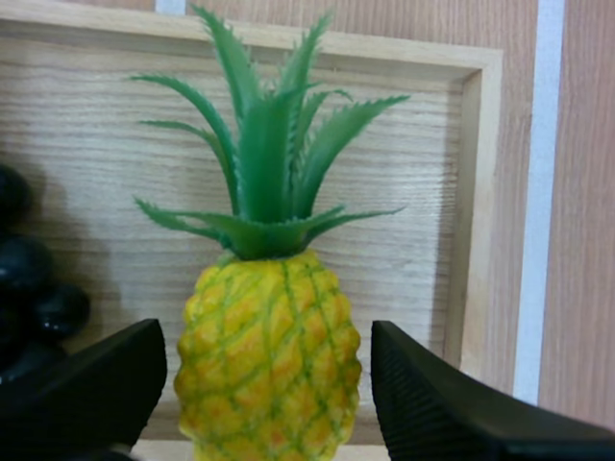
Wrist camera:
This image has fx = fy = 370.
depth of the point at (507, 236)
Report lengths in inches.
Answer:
6.5 inches
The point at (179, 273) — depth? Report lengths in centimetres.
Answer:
14.8 centimetres
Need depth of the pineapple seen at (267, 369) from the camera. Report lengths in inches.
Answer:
3.5 inches
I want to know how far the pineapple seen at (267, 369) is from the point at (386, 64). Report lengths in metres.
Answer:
0.116 metres
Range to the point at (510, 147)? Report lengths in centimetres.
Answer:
16.4 centimetres
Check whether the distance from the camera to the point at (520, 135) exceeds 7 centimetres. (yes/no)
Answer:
yes
